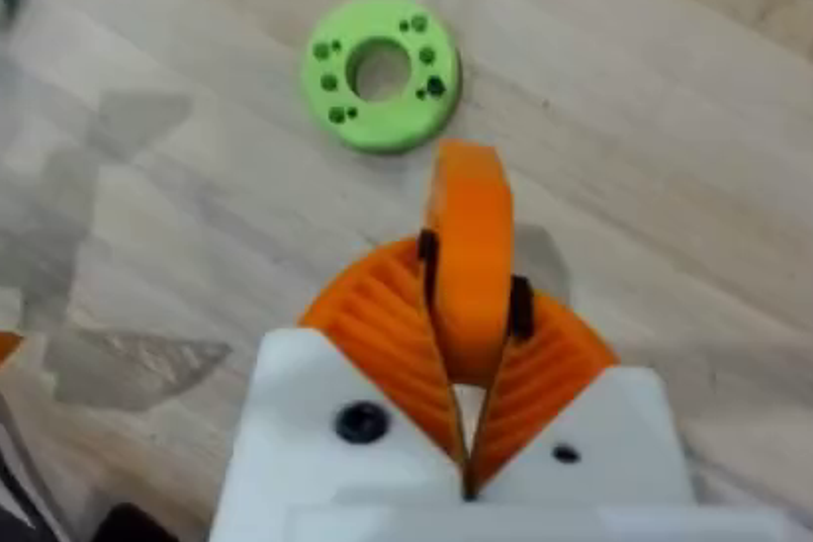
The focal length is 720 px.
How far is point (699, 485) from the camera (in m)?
0.386
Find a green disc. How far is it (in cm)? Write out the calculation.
Position in the image: (392, 123)
Edges: (301, 75), (459, 75)
Size in pixels = 459 - 301 = 158 px
Real size ≈ 8.9 cm
Distance = focal length × real size / size in pixels = 720 × 8.9 / 158 = 40.6 cm
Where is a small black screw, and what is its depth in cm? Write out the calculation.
Position in the image: (361, 426)
Edges: (335, 423), (388, 423)
Size in pixels = 388 - 335 = 53 px
Real size ≈ 1.0 cm
Distance = focal length × real size / size in pixels = 720 × 1.0 / 53 = 13.6 cm
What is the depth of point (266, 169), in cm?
42.5
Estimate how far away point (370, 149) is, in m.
0.412
